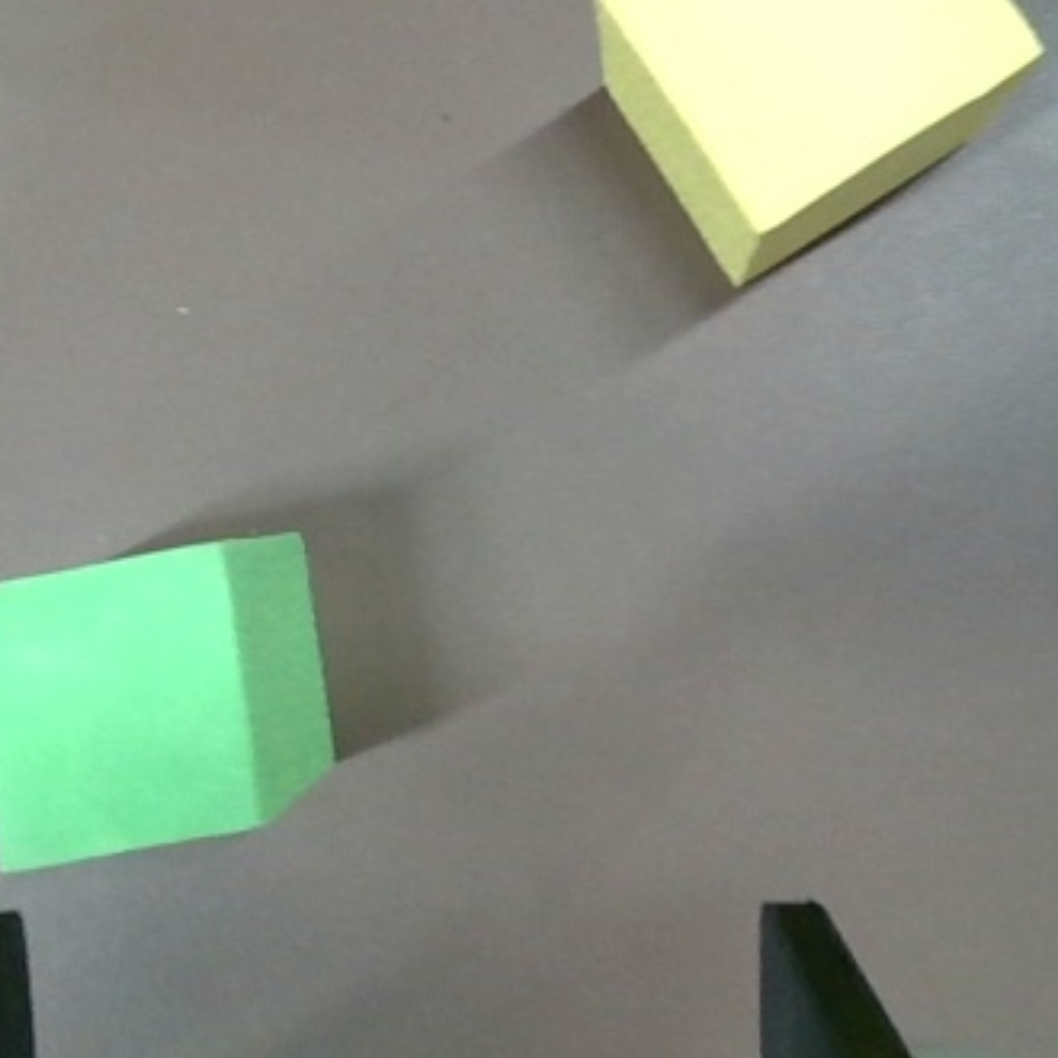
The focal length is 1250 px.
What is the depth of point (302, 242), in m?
0.314
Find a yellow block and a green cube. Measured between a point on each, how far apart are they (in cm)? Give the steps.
Yellow block: pixel (815, 36), depth ≈ 23.6 cm
Green cube: pixel (145, 687), depth ≈ 25.3 cm
Gap in the image plane ≈ 18.3 cm
Depth gap = 25.3 − 23.6 = 1.7 cm
Straight-line distance = √(gap in the image plane² + depth gap²) = √(18.3² + 1.7²) = 18.4 cm
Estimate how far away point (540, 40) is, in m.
0.305
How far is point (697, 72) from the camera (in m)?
0.239
